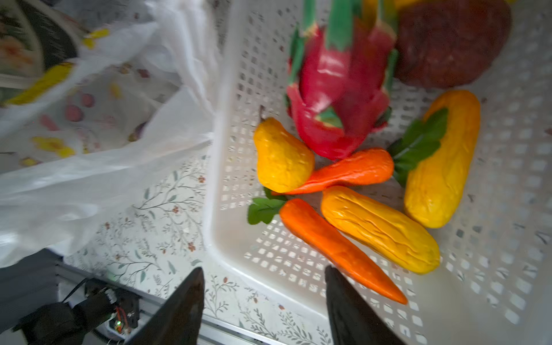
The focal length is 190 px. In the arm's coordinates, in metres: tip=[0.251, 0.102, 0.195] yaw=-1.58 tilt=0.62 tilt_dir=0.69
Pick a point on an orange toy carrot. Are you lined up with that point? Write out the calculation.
Orange toy carrot: at (307, 225)
Where the gripper would land if lowered vertically: (314, 215)
Error right in the picture ≈ -0.007 m
Error up in the picture ≈ -0.011 m
Picture right, in the arm's axes = (cos(yaw), sin(yaw)) = (cos(-1.58), sin(-1.58)) = (-0.009, -1.000)
Picture up, in the arm's axes = (-sin(yaw), cos(yaw)) = (1.000, -0.009)
Move = error right · picture right + error up · picture up = -0.007 · (-0.009, -1.000) + (-0.011) · (1.000, -0.009) = (-0.011, 0.007) m
Goal = tip + move = (0.251, 0.102) + (-0.011, 0.007) = (0.240, 0.109) m
Distance to move = √((-0.011)² + 0.007²) = 0.013 m
Lined up (within 0.02 m)? 0.013 < 0.02, so yes
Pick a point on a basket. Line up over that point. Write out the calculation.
Basket: at (484, 300)
Where the gripper would land if lowered vertically: (314, 215)
Error right in the picture ≈ 0.135 m
Error up in the picture ≈ -0.049 m
Picture right, in the arm's axes = (cos(yaw), sin(yaw)) = (cos(-1.58), sin(-1.58)) = (-0.009, -1.000)
Picture up, in the arm's axes = (-sin(yaw), cos(yaw)) = (1.000, -0.009)
Move = error right · picture right + error up · picture up = 0.135 · (-0.009, -1.000) + (-0.049) · (1.000, -0.009) = (-0.050, -0.135) m
Goal = tip + move = (0.251, 0.102) + (-0.050, -0.135) = (0.201, -0.033) m
Distance to move = √((-0.050)² + (-0.135)²) = 0.144 m
Already lined up (within 0.02 m)? 0.144 ≥ 0.02, so no
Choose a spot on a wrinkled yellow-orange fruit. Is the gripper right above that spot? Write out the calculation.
Wrinkled yellow-orange fruit: at (369, 220)
Where the gripper would land if lowered vertically: (314, 215)
Error right in the picture ≈ 0.054 m
Error up in the picture ≈ 0.000 m
Picture right, in the arm's axes = (cos(yaw), sin(yaw)) = (cos(-1.58), sin(-1.58)) = (-0.009, -1.000)
Picture up, in the arm's axes = (-sin(yaw), cos(yaw)) = (1.000, -0.009)
Move = error right · picture right + error up · picture up = 0.054 · (-0.009, -1.000) + 0.000 · (1.000, -0.009) = (0.000, -0.054) m
Goal = tip + move = (0.251, 0.102) + (0.000, -0.054) = (0.251, 0.048) m
Distance to move = √(0.000² + (-0.054)²) = 0.054 m
Lined up (within 0.02 m)? 0.054 ≥ 0.02, so no
